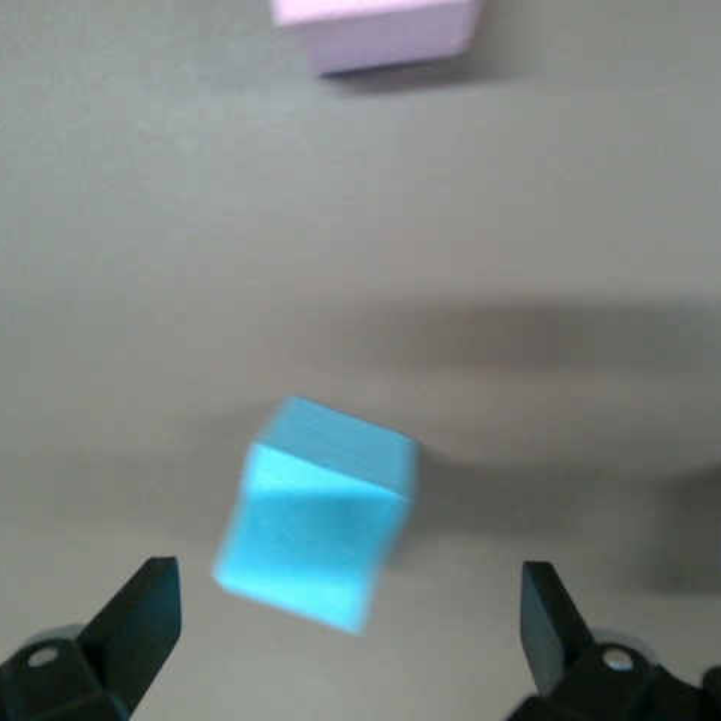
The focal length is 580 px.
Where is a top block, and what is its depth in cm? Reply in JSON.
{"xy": [346, 33], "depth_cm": 19.5}
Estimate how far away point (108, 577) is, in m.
0.303
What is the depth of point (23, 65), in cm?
24.3
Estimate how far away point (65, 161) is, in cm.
25.2
